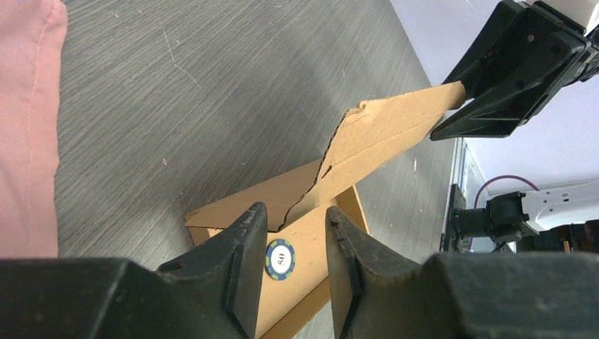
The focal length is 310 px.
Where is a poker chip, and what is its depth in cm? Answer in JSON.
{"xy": [280, 248], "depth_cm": 30.6}
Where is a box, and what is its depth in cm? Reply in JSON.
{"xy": [381, 127], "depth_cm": 17.0}
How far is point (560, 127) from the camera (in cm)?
74.6
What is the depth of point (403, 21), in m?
0.703
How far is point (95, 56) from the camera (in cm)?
22.0
